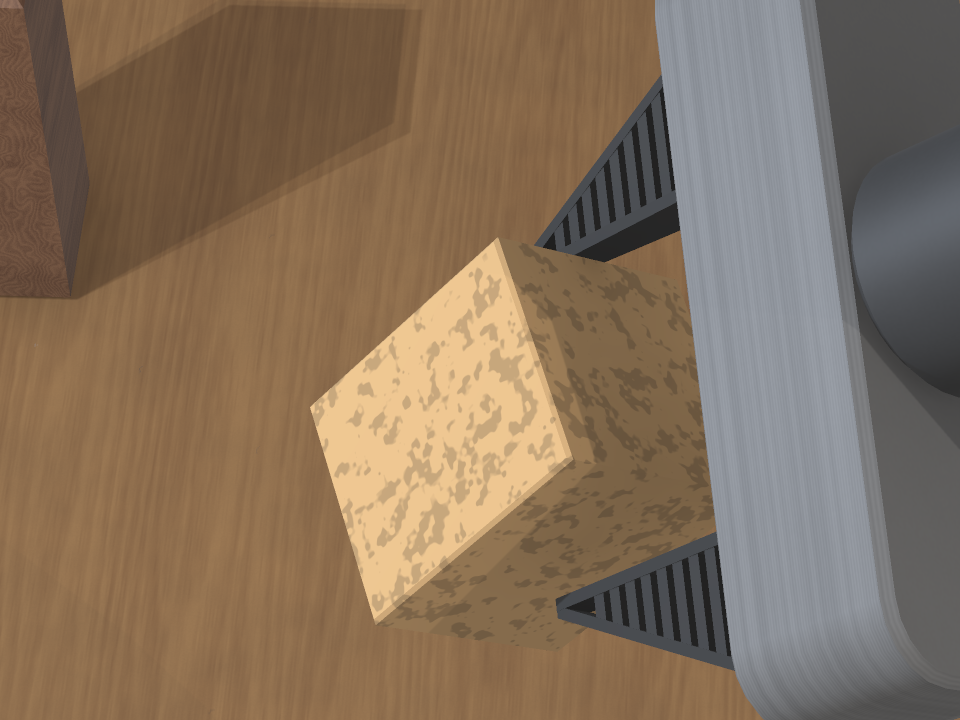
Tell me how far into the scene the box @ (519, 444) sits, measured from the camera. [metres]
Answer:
Around 0.75 m.
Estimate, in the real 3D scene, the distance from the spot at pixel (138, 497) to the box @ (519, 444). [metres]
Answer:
Around 1.19 m.
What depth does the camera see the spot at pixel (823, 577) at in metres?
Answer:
Around 0.69 m.
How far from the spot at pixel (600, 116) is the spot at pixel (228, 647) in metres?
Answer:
Around 0.39 m.
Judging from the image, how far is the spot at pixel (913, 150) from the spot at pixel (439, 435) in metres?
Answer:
Around 0.12 m.
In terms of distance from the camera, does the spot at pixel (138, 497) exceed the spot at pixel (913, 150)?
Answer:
Yes.
